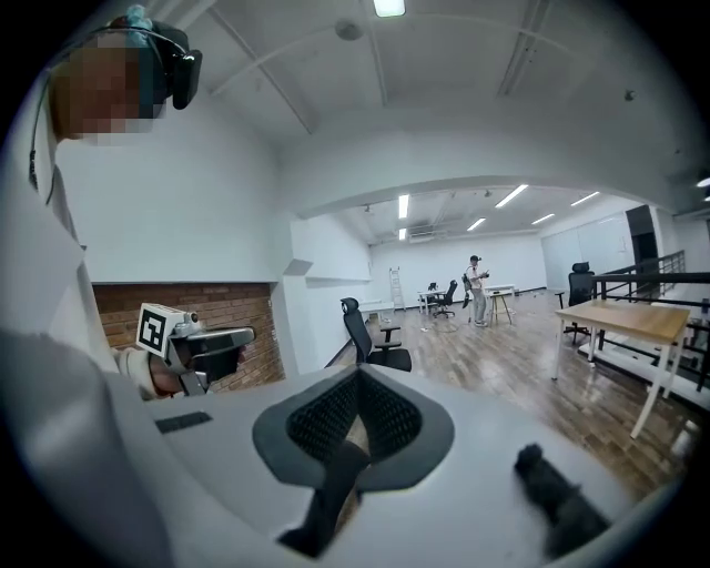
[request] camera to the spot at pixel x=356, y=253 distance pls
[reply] about 202in
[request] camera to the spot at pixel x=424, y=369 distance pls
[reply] about 86in
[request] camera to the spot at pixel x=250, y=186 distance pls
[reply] about 52in
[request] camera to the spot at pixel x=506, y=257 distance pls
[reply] about 210in
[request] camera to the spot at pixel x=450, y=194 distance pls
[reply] about 150in
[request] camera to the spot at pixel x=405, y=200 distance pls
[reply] about 124in
